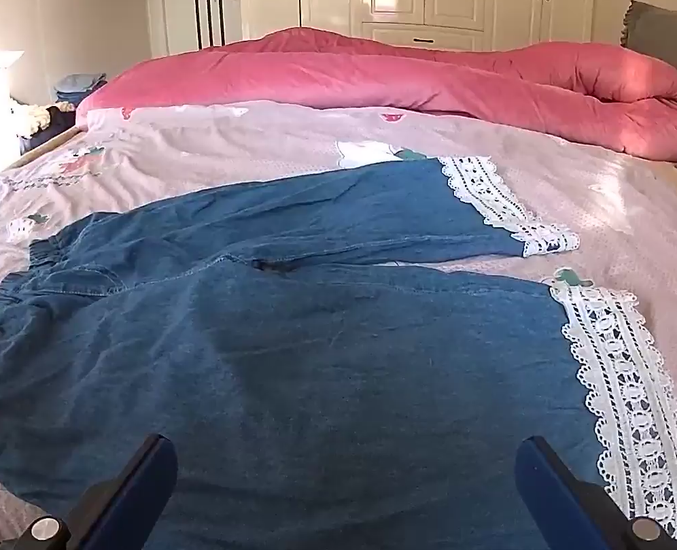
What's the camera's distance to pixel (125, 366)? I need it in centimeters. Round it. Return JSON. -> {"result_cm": 23}
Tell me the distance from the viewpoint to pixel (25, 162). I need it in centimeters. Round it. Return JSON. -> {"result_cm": 73}
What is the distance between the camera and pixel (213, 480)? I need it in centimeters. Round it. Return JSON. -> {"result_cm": 17}
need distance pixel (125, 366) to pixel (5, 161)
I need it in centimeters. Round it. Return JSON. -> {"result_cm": 179}
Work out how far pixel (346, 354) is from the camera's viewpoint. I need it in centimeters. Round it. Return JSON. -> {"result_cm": 23}
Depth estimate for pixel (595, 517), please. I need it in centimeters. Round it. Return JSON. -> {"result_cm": 6}
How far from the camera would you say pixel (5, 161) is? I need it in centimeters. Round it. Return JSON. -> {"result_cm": 132}
